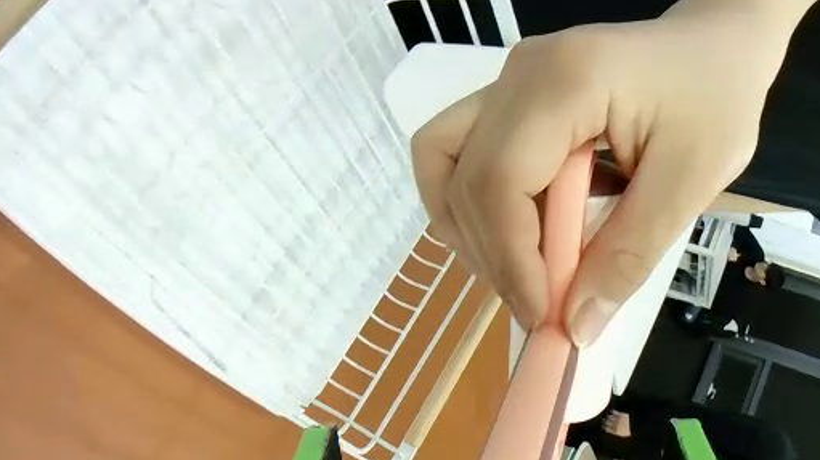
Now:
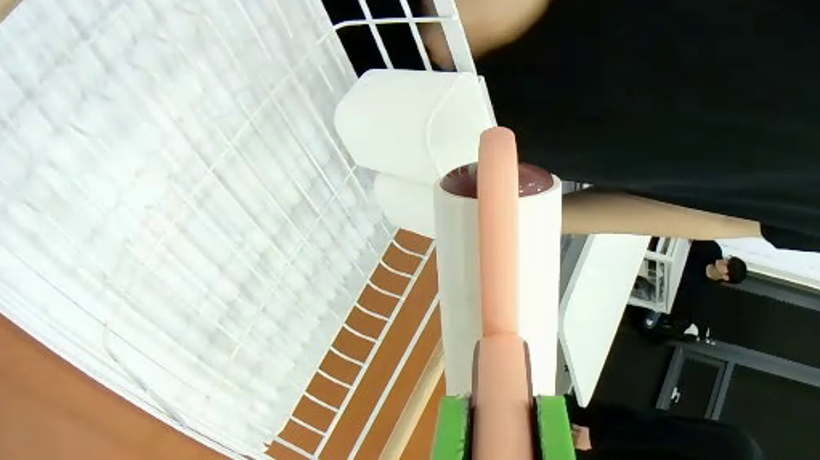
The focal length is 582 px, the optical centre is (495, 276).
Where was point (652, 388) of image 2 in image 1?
[689, 381]
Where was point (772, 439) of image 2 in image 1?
[805, 440]
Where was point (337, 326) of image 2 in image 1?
[379, 293]
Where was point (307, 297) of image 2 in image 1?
[351, 263]
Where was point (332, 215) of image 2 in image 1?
[379, 185]
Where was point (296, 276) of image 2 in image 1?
[340, 243]
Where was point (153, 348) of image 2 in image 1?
[198, 303]
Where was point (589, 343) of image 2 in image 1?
[627, 330]
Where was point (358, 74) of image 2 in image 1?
[408, 48]
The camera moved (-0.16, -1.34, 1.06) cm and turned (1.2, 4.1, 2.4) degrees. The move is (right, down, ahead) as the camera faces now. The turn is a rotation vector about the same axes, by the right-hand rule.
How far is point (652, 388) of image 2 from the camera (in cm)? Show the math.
Match in image 1: (689, 381)
Lens distortion: too large to triangulate
Depth ≈ 510.8 cm
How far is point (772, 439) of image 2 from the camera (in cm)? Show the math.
Match in image 1: (805, 440)
Lens distortion: too large to triangulate
Depth ≈ 436.9 cm
